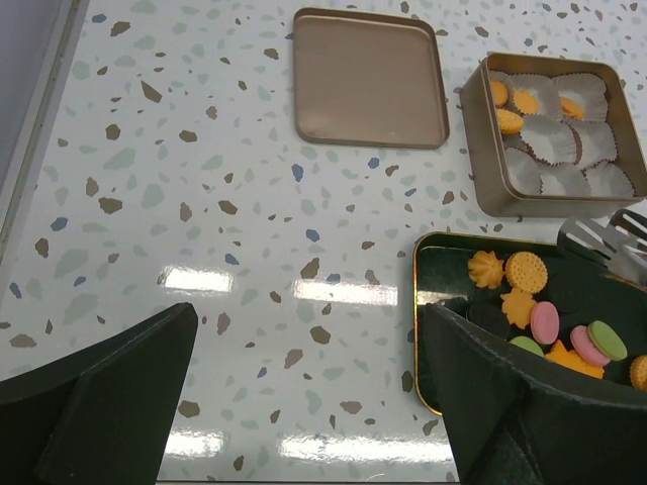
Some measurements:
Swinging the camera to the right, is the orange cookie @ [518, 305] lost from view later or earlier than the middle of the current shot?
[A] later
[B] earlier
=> A
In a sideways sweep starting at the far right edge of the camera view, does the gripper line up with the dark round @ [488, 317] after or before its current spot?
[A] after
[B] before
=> B
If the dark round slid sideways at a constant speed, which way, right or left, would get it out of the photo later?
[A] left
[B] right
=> A
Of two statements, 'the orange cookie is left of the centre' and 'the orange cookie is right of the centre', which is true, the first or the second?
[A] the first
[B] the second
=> B
